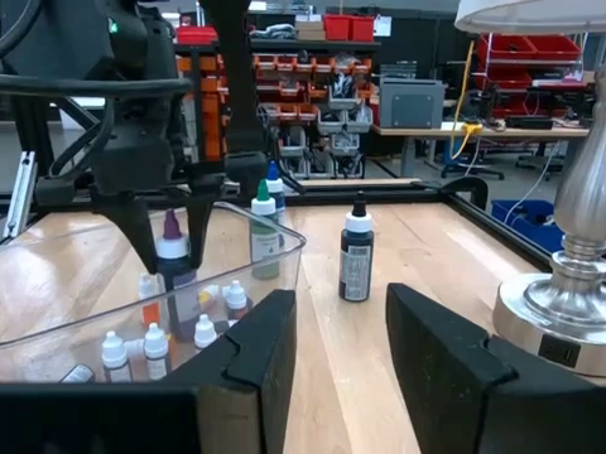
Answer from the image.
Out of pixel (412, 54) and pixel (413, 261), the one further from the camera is pixel (412, 54).
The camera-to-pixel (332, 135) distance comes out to 2.1 m.
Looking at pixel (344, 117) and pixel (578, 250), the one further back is pixel (344, 117).
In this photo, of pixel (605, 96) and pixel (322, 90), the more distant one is pixel (322, 90).
